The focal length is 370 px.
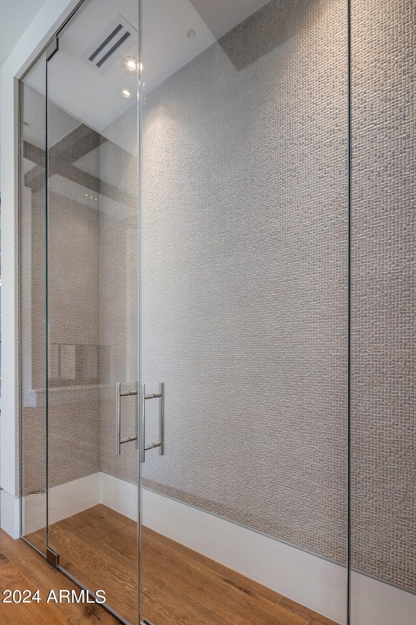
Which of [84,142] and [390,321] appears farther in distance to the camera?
[84,142]

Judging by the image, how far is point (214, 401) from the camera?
139cm

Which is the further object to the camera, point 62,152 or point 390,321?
point 62,152

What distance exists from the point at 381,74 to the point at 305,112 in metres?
0.29

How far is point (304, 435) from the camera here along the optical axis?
4.47 ft

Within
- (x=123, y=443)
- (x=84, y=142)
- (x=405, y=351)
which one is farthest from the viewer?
(x=84, y=142)

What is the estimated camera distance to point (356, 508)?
132cm

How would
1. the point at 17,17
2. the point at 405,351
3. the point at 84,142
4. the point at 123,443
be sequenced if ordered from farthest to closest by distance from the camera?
1. the point at 17,17
2. the point at 84,142
3. the point at 123,443
4. the point at 405,351

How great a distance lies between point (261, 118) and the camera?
1.36m

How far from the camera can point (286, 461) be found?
136 centimetres

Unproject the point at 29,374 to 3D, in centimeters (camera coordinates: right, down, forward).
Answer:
(-108, 37, 221)

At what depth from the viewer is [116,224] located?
157 cm

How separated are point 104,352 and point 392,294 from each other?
1.19 m

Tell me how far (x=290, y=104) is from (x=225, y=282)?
695mm

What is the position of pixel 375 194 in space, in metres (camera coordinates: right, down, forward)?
(0.60, -0.42, 1.31)

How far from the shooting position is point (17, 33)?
221 cm

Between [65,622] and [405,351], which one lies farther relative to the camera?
[65,622]

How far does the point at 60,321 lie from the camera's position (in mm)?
1954

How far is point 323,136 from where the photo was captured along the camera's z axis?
1313 mm

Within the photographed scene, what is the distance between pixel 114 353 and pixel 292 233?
89 cm

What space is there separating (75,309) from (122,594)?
126 centimetres

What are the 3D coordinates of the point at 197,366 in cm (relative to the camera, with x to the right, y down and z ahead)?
(-4, 21, 140)

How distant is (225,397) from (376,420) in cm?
54
